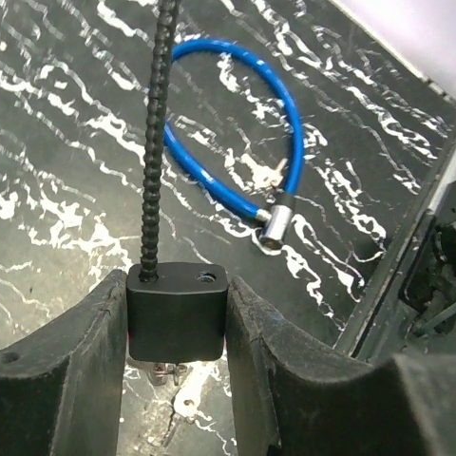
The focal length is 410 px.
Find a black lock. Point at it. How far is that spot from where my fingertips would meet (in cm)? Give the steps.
Where the fingertips would meet: pixel (176, 281), depth ~ 14.9 cm
Black lock: pixel (175, 304), depth ~ 12.9 cm
Ahead = object depth - fingertip depth = 12.9 - 14.9 = -2.0 cm
Right of the fingertips ~ 0.0 cm
Down from the fingertips ~ 0.5 cm
Distance = sqrt(ahead**2 + right**2 + down**2) = sqrt((-2.0)**2 + 0.0**2 + 0.5**2) = 2.1 cm
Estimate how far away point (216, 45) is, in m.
0.479
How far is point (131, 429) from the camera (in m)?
0.326
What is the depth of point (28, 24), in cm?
42.3
